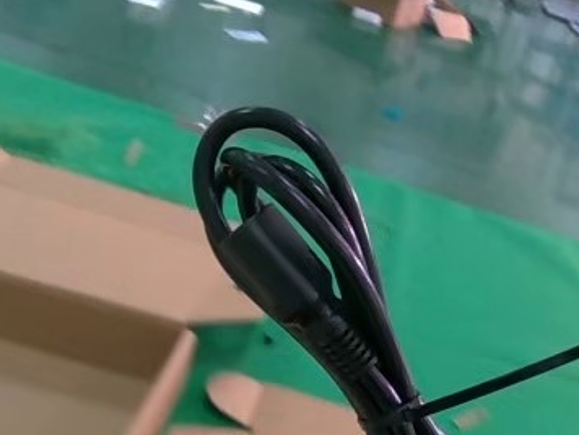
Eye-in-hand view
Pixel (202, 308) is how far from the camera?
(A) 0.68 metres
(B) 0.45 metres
(B)

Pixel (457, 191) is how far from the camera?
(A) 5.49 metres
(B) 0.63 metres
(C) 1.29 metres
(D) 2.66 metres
(D)

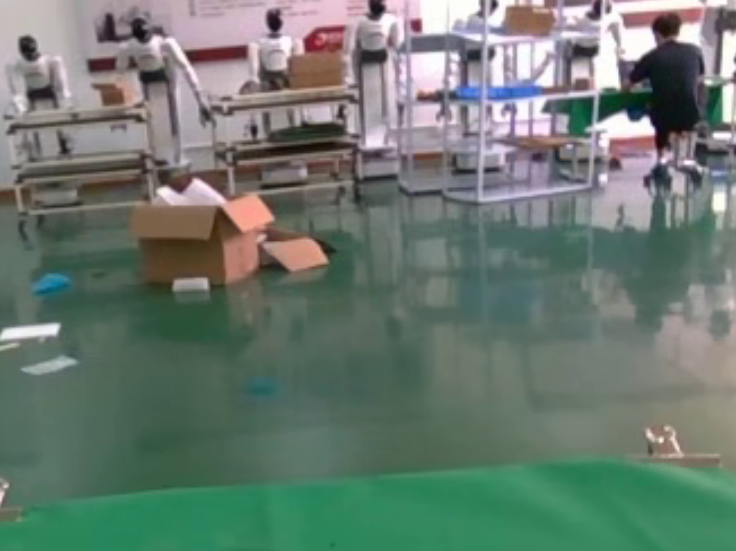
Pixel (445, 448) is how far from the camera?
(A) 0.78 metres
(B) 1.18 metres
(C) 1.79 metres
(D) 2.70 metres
(D)

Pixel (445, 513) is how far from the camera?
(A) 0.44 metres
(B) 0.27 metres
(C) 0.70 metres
(C)

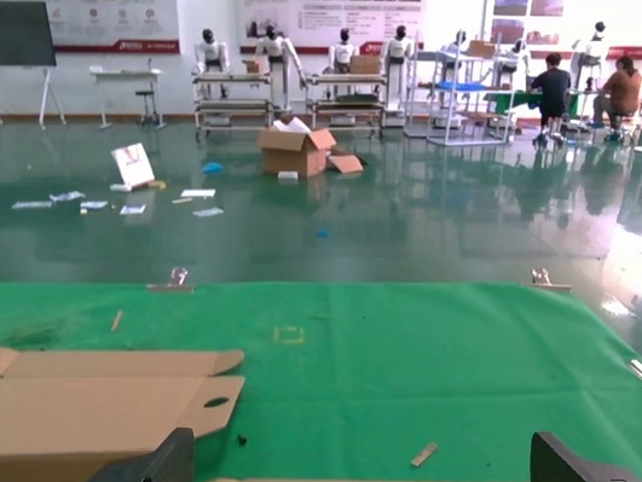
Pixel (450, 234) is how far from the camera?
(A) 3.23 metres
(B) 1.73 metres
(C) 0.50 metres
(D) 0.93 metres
(A)

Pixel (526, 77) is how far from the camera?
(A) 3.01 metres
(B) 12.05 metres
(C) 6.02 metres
(C)

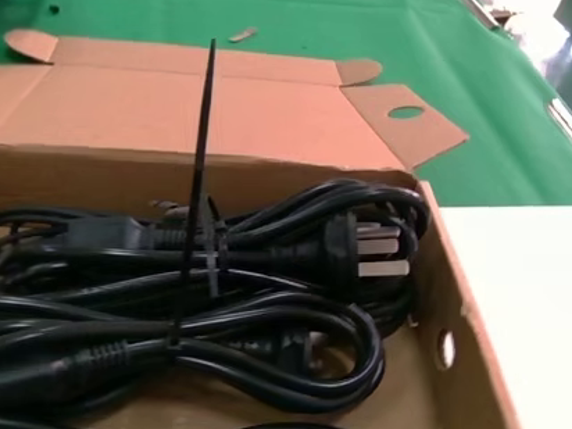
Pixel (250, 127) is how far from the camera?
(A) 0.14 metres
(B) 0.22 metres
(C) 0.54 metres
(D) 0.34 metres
(D)

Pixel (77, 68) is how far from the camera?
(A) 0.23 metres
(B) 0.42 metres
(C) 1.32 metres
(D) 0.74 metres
(B)

